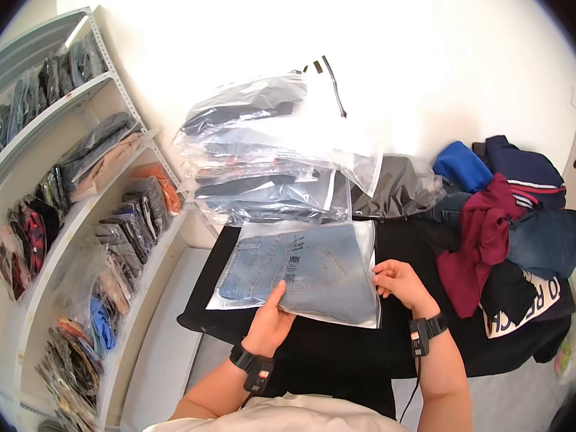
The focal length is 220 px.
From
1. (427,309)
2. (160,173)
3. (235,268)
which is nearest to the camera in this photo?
(427,309)

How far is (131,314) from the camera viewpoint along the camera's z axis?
0.65m

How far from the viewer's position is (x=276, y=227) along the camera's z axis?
23.10 inches

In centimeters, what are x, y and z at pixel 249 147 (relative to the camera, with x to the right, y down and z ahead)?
(-8.2, -14.6, 45.1)

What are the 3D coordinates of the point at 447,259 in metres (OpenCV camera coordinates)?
(0.379, 0.098, 0.417)

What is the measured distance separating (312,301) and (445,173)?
55.3cm

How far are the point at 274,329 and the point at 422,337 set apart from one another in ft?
0.84

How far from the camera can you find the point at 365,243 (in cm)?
48.7

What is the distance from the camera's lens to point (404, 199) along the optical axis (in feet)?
1.69

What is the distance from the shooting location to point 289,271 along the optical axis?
0.45 metres

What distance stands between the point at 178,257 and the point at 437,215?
5.097 ft

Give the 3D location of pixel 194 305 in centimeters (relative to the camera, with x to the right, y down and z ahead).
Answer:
(-23.4, 22.4, 48.6)

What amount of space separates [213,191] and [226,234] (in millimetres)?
138

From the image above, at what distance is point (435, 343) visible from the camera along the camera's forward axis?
27.3cm

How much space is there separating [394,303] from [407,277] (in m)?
0.14

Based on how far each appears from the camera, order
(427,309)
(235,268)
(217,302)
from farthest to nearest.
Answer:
(235,268) → (217,302) → (427,309)

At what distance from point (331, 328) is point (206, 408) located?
0.31 meters

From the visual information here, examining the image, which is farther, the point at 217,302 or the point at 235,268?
the point at 235,268

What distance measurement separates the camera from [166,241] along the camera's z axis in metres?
0.90

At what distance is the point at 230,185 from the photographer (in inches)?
20.73

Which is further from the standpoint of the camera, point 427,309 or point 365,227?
point 365,227

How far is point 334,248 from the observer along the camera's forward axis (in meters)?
0.49

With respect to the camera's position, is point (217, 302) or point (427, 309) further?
point (217, 302)
